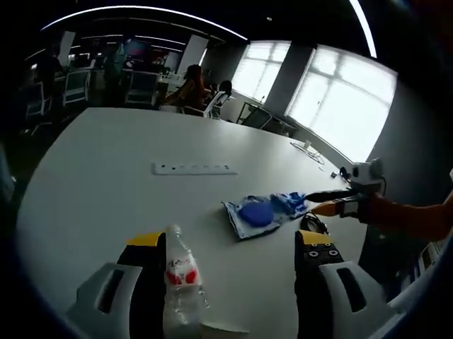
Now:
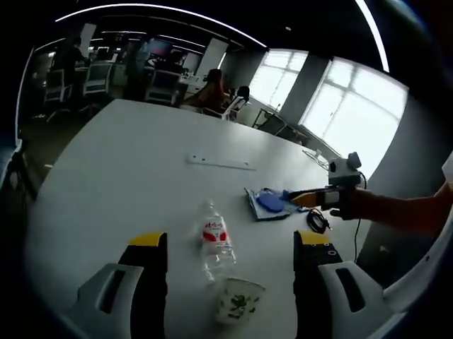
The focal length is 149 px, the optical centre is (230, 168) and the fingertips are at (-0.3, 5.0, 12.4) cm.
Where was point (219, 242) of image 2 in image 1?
[186, 285]
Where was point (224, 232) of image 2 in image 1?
[193, 269]
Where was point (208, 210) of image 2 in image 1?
[174, 239]
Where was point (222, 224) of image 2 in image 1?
[190, 260]
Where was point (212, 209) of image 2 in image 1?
[179, 239]
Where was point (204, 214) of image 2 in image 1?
[170, 243]
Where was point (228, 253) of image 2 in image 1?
[198, 296]
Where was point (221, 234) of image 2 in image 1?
[188, 274]
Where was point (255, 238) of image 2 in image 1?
[238, 260]
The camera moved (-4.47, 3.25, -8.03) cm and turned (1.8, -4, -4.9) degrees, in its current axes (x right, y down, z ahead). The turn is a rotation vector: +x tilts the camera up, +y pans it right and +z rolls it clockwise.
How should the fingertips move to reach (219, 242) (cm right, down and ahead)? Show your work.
In image 1: (186, 285)
Lens distortion: too large to triangulate
Depth ~ 23.1 cm
Right of the camera ~ -1.9 cm
Down from the camera ~ 12.7 cm
Offset = (right, down, depth) - fingertips = (-1.9, 12.7, 23.1) - (-0.3, 5.0, 12.4) = (-1.6, 7.7, 10.7) cm
Between the fingers? no
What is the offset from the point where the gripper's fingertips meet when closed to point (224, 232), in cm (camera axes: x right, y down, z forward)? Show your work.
In image 1: (193, 269)
Lens distortion: too large to triangulate
Depth ~ 25.5 cm
Right of the camera ~ -1.1 cm
Down from the camera ~ 11.7 cm
Offset = (right, down, depth) - fingertips = (-1.1, 11.7, 25.5) - (-0.3, 5.0, 12.4) = (-0.8, 6.7, 13.1) cm
Between the fingers? no
